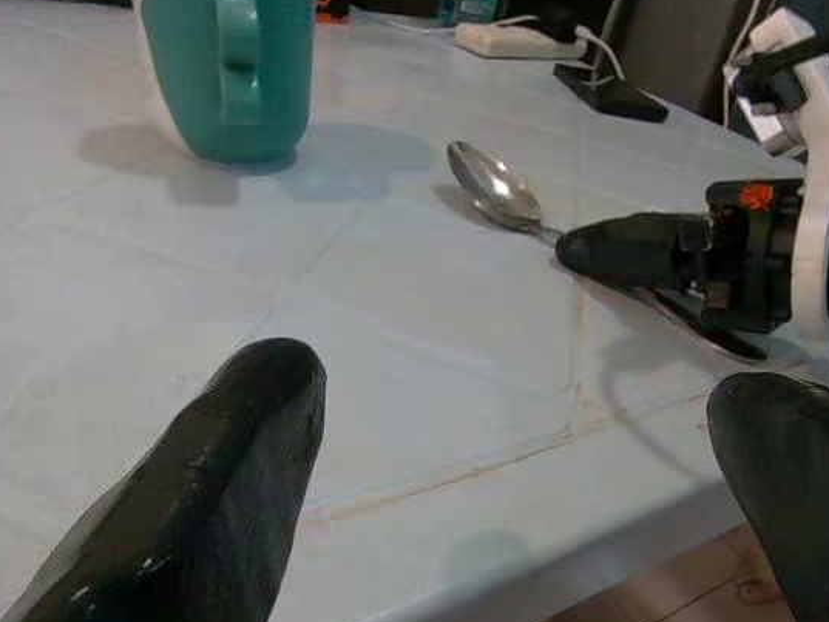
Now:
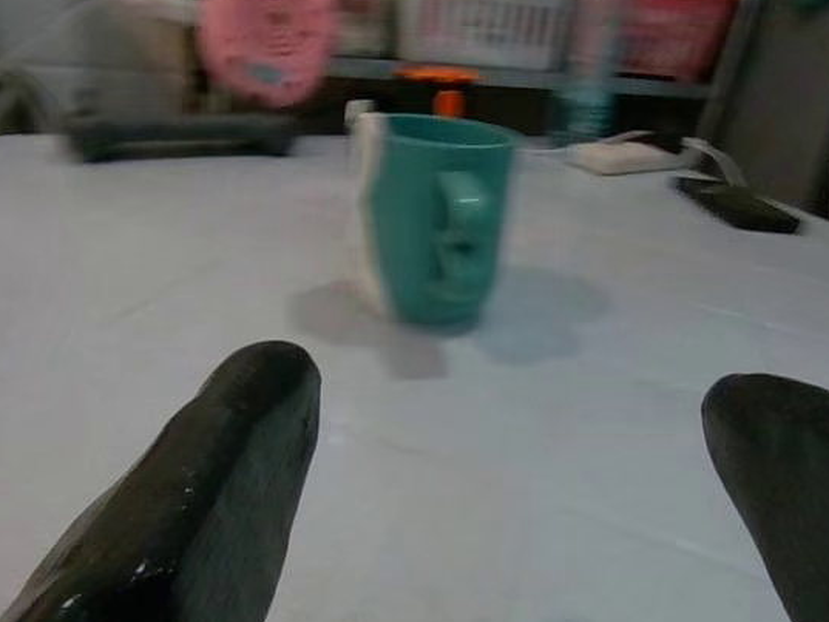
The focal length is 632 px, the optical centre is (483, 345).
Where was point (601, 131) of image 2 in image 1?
[492, 14]
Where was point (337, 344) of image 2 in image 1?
[125, 174]
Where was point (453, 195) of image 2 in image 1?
[226, 10]
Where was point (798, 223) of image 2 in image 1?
[668, 114]
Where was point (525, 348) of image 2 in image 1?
[329, 189]
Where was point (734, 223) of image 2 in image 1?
[600, 107]
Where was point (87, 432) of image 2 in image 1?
out of view
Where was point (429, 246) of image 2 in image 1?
[210, 70]
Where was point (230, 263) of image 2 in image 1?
[30, 97]
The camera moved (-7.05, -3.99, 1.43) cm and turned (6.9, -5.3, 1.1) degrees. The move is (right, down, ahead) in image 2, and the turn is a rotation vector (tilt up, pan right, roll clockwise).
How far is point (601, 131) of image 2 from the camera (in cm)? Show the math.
Match in image 1: (492, 14)
Lens distortion: small
With the camera's turn undone = (492, 14) rotated by (-6.9, 5.3, -1.1) degrees = (543, 104)
Parallax in x = 543 - 601 = -58 px
Pixels from centre = 543 - 483 = 60 px
Depth = (focal length × move right - pixels from centre × move ahead) / parallax = (632 × (-7.05) - 60 × 1.43) / (-58) = (-4455.6 - 85.8) / (-58) = -4541.4 / (-58) = 78.3 cm
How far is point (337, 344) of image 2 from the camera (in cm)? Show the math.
Match in image 1: (125, 174)
Lens distortion: small
With the camera's turn undone = (125, 174) rotated by (-6.9, 5.3, -1.1) degrees = (204, 265)
Parallax in x = 204 - 337 = -133 px
Pixels from centre = 204 - 483 = -279 px
Depth = (focal length × move right - pixels from centre × move ahead) / parallax = (632 × (-7.05) - (-279) × 1.43) / (-133) = (-4455.6 - (-398.97)) / (-133) = -4056.63 / (-133) = 30.5 cm
